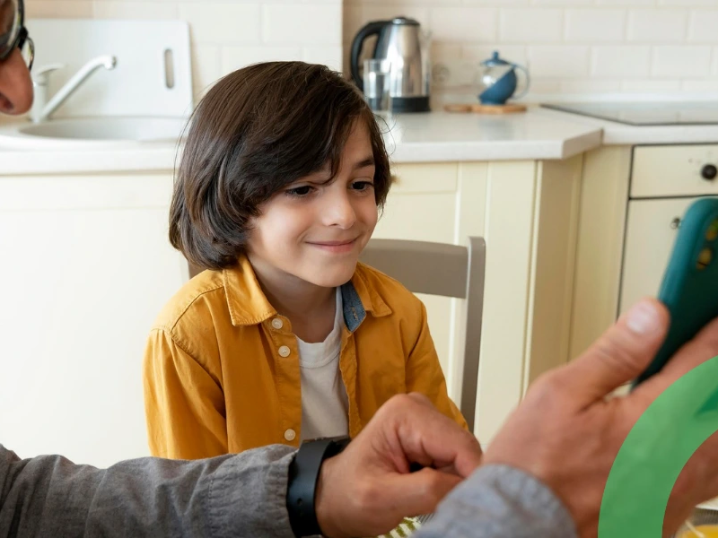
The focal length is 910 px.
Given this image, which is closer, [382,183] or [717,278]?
[717,278]

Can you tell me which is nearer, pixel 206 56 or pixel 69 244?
pixel 69 244

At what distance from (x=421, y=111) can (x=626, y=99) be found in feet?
2.42

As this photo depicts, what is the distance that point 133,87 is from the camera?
2252 mm

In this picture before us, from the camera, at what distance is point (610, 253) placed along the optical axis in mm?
2205

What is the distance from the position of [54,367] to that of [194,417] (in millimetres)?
824

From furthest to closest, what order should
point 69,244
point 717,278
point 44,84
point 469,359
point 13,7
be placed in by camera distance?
point 44,84 → point 69,244 → point 469,359 → point 13,7 → point 717,278

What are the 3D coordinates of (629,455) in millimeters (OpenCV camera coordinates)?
(151, 105, 522)

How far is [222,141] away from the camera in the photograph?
3.97 ft

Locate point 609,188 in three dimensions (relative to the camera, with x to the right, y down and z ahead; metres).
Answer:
(0.58, -0.19, 2.15)

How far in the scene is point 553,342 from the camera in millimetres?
2273

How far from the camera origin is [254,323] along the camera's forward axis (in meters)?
1.20

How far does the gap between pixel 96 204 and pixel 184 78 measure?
604mm

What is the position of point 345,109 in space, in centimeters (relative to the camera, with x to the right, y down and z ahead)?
(-2, -21, 122)

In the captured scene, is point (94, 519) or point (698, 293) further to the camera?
point (94, 519)

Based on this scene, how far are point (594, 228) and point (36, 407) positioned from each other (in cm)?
133

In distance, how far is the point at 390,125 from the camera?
7.07 feet

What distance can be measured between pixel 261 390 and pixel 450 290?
0.34 m

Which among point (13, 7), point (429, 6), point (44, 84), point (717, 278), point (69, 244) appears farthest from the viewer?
point (429, 6)

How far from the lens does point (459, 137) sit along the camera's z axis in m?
1.96

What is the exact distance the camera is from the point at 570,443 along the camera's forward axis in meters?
0.51

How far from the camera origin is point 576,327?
2299 millimetres

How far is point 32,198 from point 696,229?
59.4 inches
